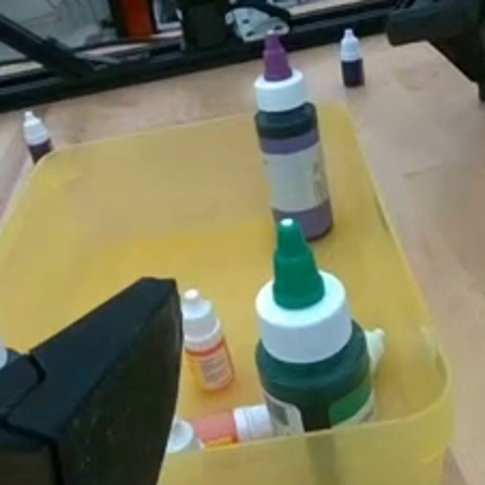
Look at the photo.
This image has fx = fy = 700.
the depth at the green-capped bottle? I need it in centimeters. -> roughly 19.7 cm
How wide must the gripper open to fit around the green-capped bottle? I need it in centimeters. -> roughly 2.7 cm
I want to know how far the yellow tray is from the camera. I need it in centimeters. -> roughly 43.7 cm
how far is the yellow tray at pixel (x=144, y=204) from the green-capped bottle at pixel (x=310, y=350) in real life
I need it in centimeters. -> roughly 25.8 cm
